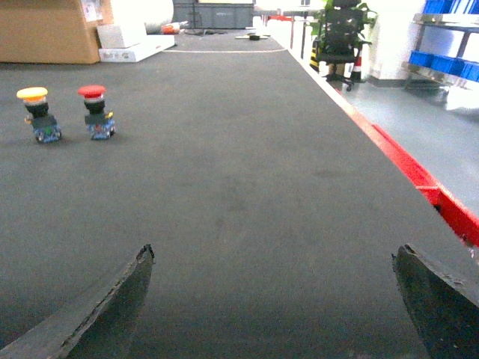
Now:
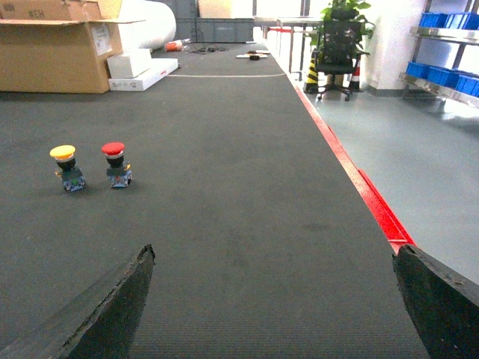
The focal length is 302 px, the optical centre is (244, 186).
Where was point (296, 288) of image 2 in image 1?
[307, 233]
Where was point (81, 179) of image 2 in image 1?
[56, 129]
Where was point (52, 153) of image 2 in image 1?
[19, 95]
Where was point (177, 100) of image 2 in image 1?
[172, 69]
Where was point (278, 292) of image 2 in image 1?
[285, 238]
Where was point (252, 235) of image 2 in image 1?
[253, 181]
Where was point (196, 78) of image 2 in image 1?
[193, 53]
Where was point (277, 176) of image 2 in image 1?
[280, 130]
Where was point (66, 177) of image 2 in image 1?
[37, 125]
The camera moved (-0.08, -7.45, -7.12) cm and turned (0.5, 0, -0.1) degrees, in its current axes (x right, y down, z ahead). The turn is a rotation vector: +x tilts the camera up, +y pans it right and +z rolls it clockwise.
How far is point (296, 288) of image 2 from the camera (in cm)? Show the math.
In image 1: (307, 233)
Lens distortion: small
Corrected for the turn = (307, 233) rotated by (-0.5, 0, 0.1) degrees = (307, 236)
Parallax in y = 236 − 288 = -52 px
Pixels from centre = 236 − 186 = 50 px
Depth = (focal length × move down − pixels from centre × move ahead) ÷ parallax = (302 × (-7.45) − 50 × (-7.12)) ÷ (-52) = (-2249.9 − (-356)) ÷ (-52) = -1893.9 ÷ (-52) = 36.4 cm
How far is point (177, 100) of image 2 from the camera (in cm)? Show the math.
In image 1: (172, 69)
Lens distortion: small
Corrected for the turn = (172, 69) rotated by (-0.5, 0, 0.1) degrees = (172, 72)
Parallax in y = 72 − 100 = -28 px
Pixels from centre = 72 − 186 = -114 px
Depth = (focal length × move down − pixels from centre × move ahead) ÷ parallax = (302 × (-7.45) − (-114) × (-7.12)) ÷ (-28) = (-2249.9 − 811.68) ÷ (-28) = -3061.58 ÷ (-28) = 109.3 cm
